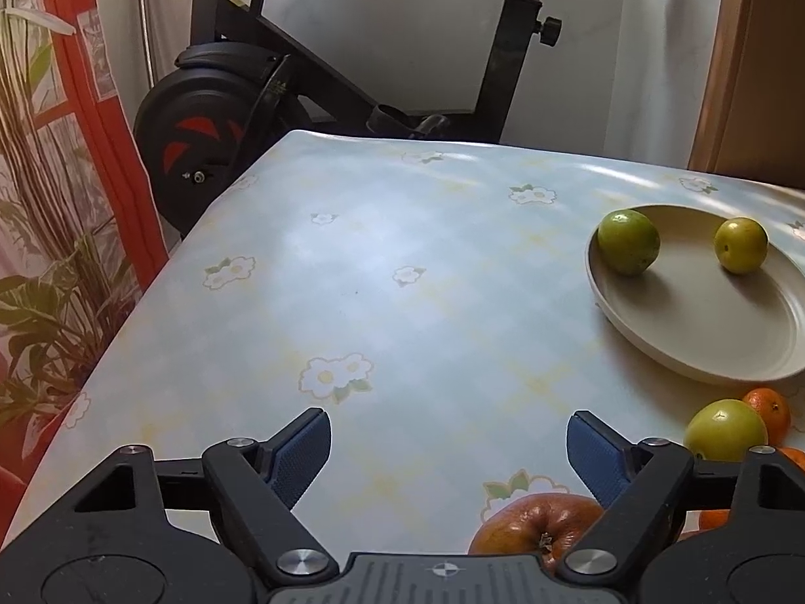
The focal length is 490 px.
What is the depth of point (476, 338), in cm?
31.3
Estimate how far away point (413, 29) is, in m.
1.108
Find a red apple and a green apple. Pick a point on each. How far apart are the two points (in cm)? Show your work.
Red apple: at (545, 524), depth ~ 19.1 cm
Green apple: at (628, 238), depth ~ 34.2 cm
Difference in the image plane ~ 16.8 cm
Depth difference = 34.2 - 19.1 = 15.1 cm
Distance = sqrt(difference in the image plane**2 + depth difference**2) = sqrt(16.8**2 + 15.1**2) = 22.6 cm
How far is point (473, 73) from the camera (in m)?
1.161
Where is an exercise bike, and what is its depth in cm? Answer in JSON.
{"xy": [238, 86], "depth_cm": 78.4}
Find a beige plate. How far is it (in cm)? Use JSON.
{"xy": [716, 326], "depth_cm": 31.9}
